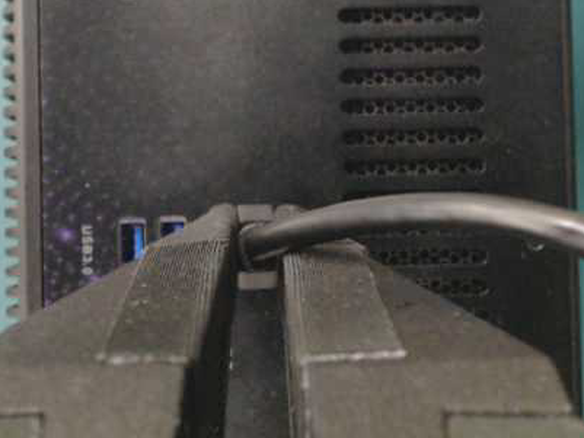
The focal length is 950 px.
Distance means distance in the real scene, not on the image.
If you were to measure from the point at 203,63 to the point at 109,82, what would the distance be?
0.019m

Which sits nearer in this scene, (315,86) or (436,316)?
(436,316)

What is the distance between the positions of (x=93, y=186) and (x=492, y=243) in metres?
0.083

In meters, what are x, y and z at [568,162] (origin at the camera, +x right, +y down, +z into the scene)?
(0.058, -0.012, 0.198)

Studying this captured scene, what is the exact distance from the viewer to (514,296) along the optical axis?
19.7 centimetres

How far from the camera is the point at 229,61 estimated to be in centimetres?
19.5

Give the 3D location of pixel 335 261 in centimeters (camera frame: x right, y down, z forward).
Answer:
(0.6, 0.6, 13.5)

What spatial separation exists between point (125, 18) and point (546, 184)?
0.306 ft

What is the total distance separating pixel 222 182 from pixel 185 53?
0.091 feet

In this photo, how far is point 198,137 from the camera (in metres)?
0.195

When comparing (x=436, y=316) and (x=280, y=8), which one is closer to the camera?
(x=436, y=316)

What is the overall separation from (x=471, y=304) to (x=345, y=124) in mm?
46

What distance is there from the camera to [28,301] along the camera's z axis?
0.193m

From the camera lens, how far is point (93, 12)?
0.193 m

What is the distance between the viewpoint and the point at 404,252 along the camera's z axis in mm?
199

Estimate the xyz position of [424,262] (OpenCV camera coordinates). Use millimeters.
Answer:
(28, 9, 198)

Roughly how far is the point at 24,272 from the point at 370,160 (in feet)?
0.246

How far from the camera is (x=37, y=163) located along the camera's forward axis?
0.192 metres

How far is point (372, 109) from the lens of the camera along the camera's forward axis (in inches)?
7.86

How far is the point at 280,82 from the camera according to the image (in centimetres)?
19.5

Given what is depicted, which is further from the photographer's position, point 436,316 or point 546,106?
point 546,106
